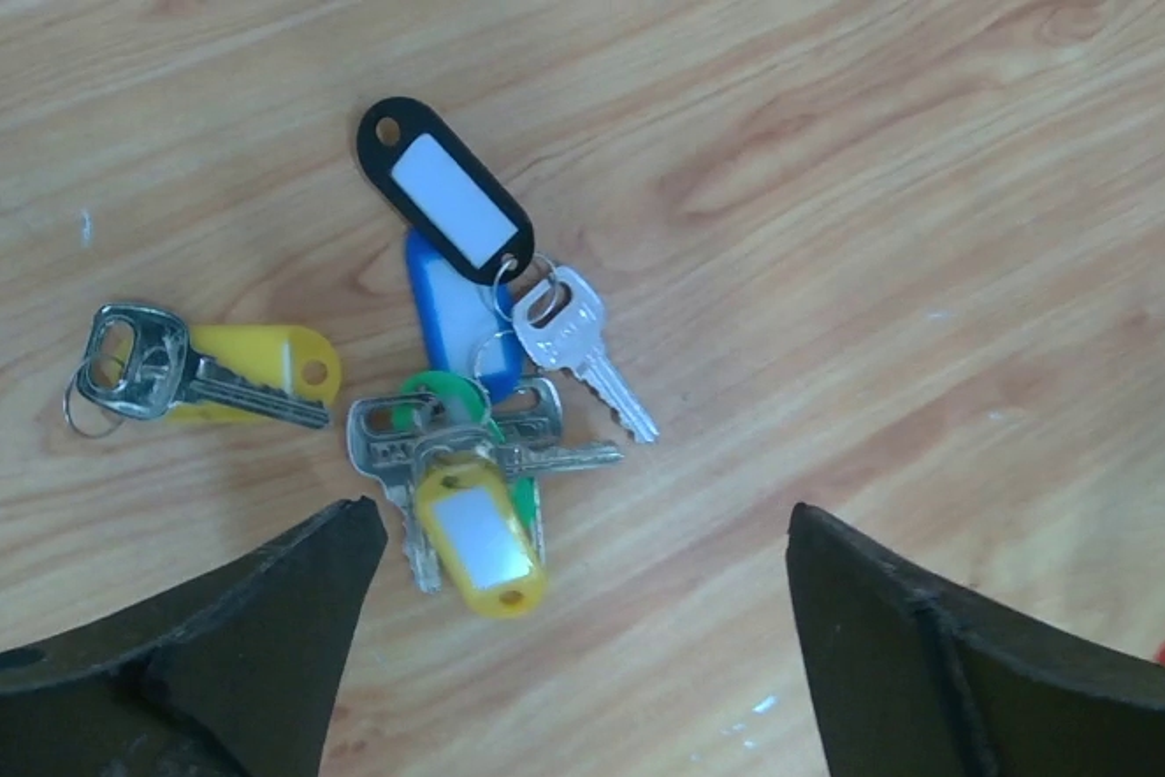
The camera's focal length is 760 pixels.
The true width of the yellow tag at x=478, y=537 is 2.1 cm.
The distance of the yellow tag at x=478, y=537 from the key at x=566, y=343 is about 5.3 cm.
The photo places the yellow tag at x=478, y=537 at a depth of 17.7 cm.
